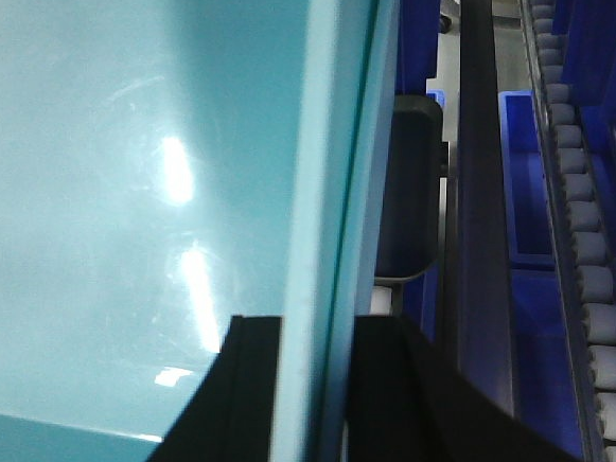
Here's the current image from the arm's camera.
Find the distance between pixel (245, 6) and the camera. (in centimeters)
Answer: 17.7 centimetres.
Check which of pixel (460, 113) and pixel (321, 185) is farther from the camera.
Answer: Pixel (460, 113).
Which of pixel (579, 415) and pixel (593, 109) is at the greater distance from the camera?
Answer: Pixel (593, 109).
